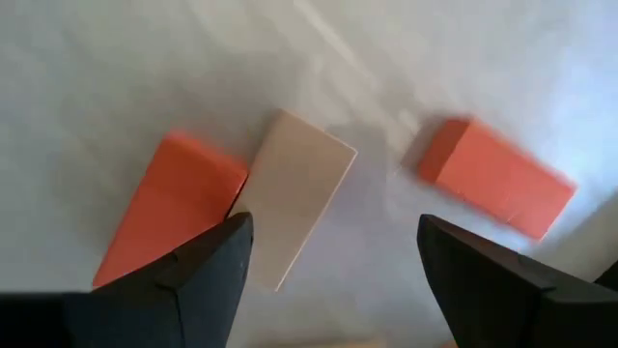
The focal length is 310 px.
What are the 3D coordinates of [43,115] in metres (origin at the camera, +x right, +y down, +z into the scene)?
(-0.091, -0.021, 0.106)

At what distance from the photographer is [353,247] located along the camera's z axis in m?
0.135

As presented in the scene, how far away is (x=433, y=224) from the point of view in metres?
0.102

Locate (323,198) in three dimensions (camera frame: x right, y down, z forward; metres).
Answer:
(0.005, 0.008, 0.113)

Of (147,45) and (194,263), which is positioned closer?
(194,263)

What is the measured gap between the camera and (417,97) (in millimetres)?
123

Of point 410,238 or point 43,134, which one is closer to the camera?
point 43,134

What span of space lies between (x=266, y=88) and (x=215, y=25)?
1.06 inches

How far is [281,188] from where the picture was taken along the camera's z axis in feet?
0.364

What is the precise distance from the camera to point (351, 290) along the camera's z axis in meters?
0.139

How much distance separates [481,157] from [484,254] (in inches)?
2.04

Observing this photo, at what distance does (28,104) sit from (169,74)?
0.156 feet

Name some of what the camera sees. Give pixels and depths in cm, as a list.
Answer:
- pale wooden block (293, 196): 11.2 cm

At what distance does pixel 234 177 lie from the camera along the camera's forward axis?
0.350 feet

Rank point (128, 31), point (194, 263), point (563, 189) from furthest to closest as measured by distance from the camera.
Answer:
1. point (563, 189)
2. point (128, 31)
3. point (194, 263)

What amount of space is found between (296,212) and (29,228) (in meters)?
0.099

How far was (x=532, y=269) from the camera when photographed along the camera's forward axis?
6.7 centimetres

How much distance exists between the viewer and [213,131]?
0.379 ft
